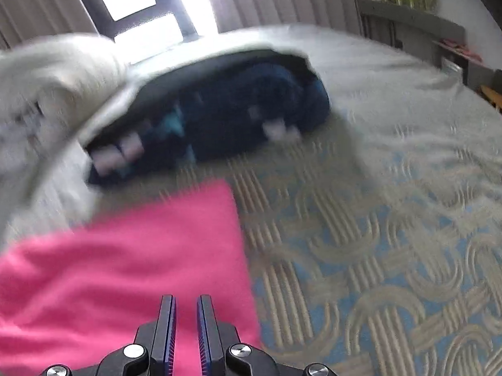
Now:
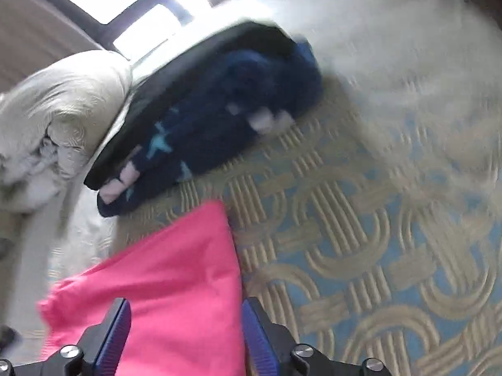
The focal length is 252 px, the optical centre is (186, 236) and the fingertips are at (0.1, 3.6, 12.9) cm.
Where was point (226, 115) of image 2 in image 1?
[245, 116]
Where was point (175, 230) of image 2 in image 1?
[175, 204]
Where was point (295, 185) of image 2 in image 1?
[297, 186]
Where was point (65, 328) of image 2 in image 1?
[19, 298]
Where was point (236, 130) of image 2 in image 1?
[249, 132]
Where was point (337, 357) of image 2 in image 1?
[343, 326]
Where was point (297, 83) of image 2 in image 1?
[310, 107]
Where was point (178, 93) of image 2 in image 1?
[205, 86]
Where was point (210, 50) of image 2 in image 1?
[244, 59]
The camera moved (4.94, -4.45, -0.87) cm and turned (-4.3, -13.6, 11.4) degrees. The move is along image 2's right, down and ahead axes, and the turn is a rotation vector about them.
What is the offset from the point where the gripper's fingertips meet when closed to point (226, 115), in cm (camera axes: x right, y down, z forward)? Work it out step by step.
Match in image 1: (245, 116)
Lens distortion: large, but it has little effect on this depth
Without the rotation = (245, 116) rotated by (4.3, 13.6, -11.4) degrees = (286, 64)
Parallax in x = 286 − 226 = 60 px
Pixels from centre = 286 − 186 = 100 px
Depth = (focal length × move right − pixels from centre × move ahead) / parallax = (252 × 4.94 − 100 × (-0.87)) / 60 = (1244.88 − (-87)) / 60 = 1331.88 / 60 = 22.2 cm
Right of the camera ≈ 3.9 cm
Down from the camera ≈ -11.8 cm
Offset = (right, down, depth) − fingertips = (3.9, -11.8, 22.2) − (0.1, 3.6, 12.9) = (3.8, -15.4, 9.3) cm
Between the fingers? no
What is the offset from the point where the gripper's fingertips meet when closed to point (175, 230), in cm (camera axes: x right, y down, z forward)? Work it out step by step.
Match in image 1: (175, 204)
Lens distortion: small
Without the rotation = (175, 204) rotated by (4.3, 13.6, -11.4) degrees = (227, 181)
Parallax in x = 227 − 175 = 52 px
Pixels from centre = 227 − 186 = 41 px
Depth = (focal length × move right − pixels from centre × move ahead) / parallax = (252 × 4.94 − 41 × (-0.87)) / 52 = (1244.88 − (-35.67)) / 52 = 1280.55 / 52 = 24.6 cm
Right of the camera = (x − centre x) × depth / focal length = (175 − 186) × 24.6 / 252 = -1.1 cm
Down from the camera = (y − centre y) × depth / focal length = (230 − 236) × 24.6 / 252 = -0.6 cm
Offset = (right, down, depth) − fingertips = (-1.1, -0.6, 24.6) − (0.1, 3.6, 12.9) = (-1.2, -4.2, 11.7) cm
Between the fingers? no
